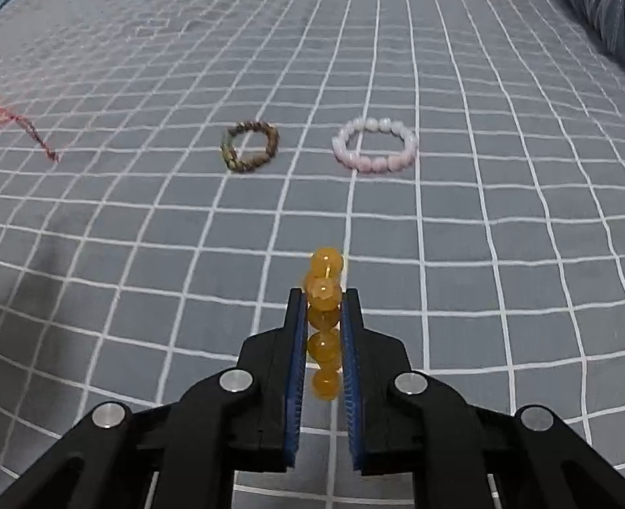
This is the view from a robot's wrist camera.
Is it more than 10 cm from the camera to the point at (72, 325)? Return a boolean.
true
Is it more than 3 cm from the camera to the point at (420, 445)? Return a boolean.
true
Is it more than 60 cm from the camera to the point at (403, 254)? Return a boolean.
false
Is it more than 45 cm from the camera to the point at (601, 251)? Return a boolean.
false
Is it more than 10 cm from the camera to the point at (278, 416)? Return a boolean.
false
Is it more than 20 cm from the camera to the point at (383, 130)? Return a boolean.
true
